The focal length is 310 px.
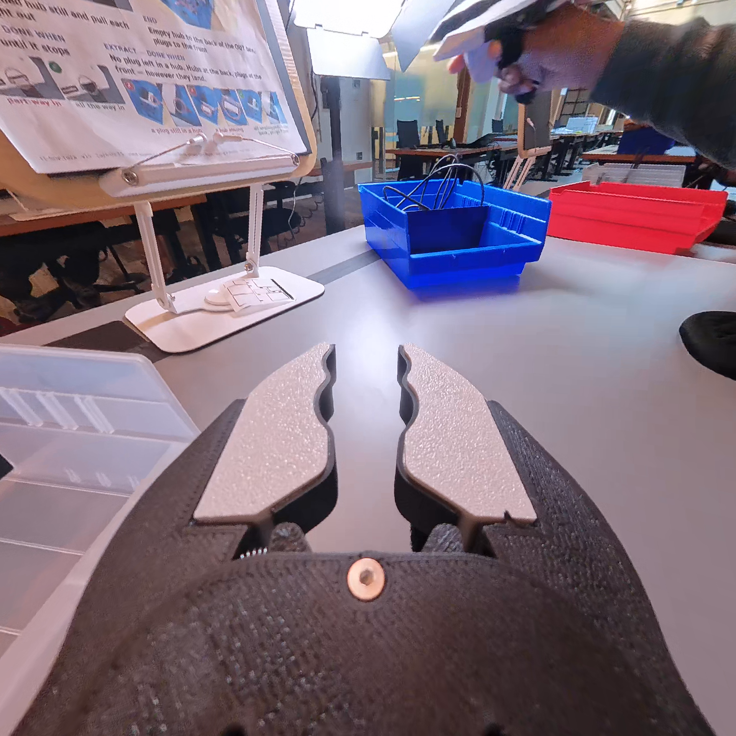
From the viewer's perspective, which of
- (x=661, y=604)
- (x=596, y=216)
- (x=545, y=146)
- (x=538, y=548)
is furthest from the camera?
(x=545, y=146)

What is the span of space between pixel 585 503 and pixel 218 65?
0.46m

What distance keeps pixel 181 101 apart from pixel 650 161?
292.5cm

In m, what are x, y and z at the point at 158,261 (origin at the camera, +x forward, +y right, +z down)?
(0.336, -0.228, -0.116)

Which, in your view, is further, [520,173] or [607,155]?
[607,155]

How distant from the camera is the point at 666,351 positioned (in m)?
0.32

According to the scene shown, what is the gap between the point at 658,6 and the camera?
4.72 m

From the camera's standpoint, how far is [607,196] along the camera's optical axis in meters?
0.65

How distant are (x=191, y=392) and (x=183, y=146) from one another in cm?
22.6

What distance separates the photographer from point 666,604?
0.490 ft

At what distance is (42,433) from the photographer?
7.17 inches

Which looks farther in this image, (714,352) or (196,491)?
(714,352)

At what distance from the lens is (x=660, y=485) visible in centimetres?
19.9

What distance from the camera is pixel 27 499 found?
198 millimetres

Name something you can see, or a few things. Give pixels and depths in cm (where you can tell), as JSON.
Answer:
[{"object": "instruction sheet", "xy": [131, 79], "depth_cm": 25.4}, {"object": "blue bin", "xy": [458, 247]}, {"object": "white stand", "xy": [223, 314], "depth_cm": 38.9}, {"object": "clear plastic organiser box", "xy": [59, 458]}, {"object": "red bin", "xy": [637, 215], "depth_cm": 62.1}]

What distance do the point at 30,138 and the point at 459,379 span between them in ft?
1.03

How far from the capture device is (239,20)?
1.054 feet

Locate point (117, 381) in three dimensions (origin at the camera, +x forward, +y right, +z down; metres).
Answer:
(0.150, -0.122, 0.006)
